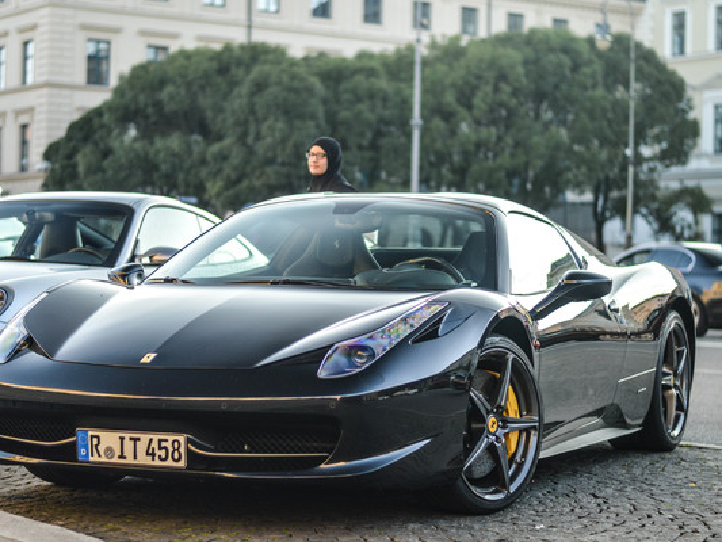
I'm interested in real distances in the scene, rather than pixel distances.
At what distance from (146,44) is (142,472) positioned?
6730cm

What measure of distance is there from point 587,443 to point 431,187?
41592 mm

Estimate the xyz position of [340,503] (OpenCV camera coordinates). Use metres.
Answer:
(-0.08, 0.88, 5.23)

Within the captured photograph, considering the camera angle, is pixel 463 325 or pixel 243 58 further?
pixel 243 58

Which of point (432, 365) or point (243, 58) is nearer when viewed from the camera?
point (432, 365)

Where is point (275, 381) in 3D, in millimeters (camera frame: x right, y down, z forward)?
(-279, 361, 4499)

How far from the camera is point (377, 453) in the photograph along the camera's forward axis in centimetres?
456

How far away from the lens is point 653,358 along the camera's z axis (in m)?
6.92

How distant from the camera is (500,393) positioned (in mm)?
5161

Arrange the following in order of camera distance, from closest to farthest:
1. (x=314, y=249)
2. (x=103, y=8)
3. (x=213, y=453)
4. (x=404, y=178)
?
(x=213, y=453) < (x=314, y=249) < (x=404, y=178) < (x=103, y=8)

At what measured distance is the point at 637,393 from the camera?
6.70m

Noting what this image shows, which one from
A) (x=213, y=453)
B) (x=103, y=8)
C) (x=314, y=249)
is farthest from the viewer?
(x=103, y=8)

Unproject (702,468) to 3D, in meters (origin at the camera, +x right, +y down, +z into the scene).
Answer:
(1.63, 0.94, 6.60)

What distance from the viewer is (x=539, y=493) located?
5697 millimetres

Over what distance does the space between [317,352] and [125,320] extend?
85 cm

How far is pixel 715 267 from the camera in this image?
20212 millimetres

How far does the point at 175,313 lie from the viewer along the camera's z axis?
5022 millimetres

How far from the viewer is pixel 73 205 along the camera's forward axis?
844 cm

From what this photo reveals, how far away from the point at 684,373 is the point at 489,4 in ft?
237

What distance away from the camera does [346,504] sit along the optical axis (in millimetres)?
5202

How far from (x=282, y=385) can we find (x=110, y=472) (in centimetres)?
68

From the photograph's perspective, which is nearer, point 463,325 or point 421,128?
point 463,325

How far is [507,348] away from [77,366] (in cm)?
157
